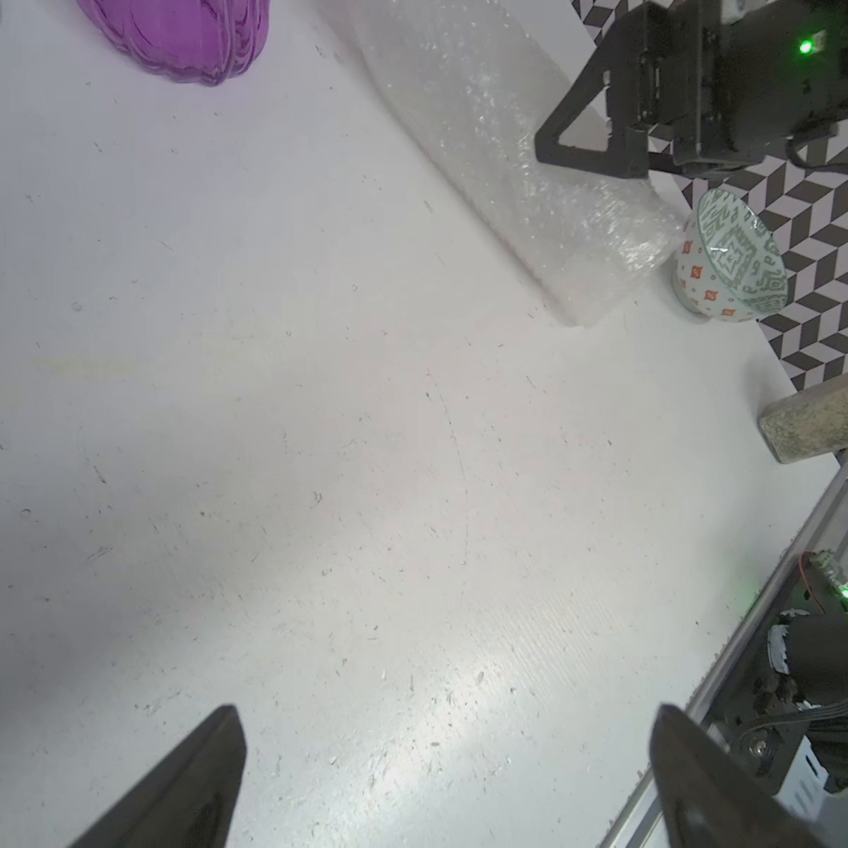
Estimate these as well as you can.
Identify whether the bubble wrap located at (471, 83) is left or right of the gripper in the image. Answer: It's right for the bubble wrap located at (471, 83).
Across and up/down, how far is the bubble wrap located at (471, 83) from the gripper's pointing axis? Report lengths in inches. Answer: Shift 2.0 in to the right and 5.7 in up.
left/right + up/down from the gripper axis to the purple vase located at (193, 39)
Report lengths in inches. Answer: The alignment correction needed for the purple vase located at (193, 39) in the tool frame is 4.9 in to the left and 6.2 in up.
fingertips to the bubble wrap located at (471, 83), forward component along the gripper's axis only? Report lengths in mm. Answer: 340 mm.
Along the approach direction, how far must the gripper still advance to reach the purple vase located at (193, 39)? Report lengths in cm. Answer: 29.4 cm ahead.
